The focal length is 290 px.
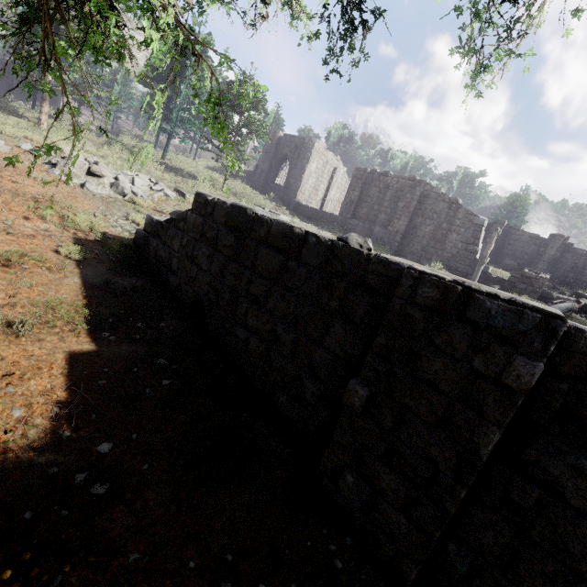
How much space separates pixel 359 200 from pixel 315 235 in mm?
23282

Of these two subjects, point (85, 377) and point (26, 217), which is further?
point (26, 217)

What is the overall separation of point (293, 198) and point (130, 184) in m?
18.7

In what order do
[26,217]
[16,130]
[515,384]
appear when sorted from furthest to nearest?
[16,130], [26,217], [515,384]

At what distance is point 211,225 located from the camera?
562 centimetres

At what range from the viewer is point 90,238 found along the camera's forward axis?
23.3 feet

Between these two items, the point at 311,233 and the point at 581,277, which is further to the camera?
the point at 581,277

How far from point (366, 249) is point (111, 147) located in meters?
21.4

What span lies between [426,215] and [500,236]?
394 inches

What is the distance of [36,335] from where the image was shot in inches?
157

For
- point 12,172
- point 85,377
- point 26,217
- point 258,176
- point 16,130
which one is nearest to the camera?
point 85,377

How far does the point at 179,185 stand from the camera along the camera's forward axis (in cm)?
1617

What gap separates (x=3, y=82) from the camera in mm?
38844

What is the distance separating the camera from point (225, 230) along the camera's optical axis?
5359 millimetres

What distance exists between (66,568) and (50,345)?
2698 millimetres

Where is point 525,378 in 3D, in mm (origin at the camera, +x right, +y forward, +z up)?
(1832, 2322, -671)

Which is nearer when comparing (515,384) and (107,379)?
(515,384)

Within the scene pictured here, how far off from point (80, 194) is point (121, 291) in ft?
17.3

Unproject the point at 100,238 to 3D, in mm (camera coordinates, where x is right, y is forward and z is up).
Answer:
(-4867, 7398, 1376)

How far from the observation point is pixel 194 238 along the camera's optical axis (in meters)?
5.95

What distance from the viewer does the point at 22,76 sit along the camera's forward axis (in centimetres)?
1596

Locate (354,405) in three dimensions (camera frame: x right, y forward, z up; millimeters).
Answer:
(672, 3234, -1238)

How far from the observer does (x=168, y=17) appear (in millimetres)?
1283
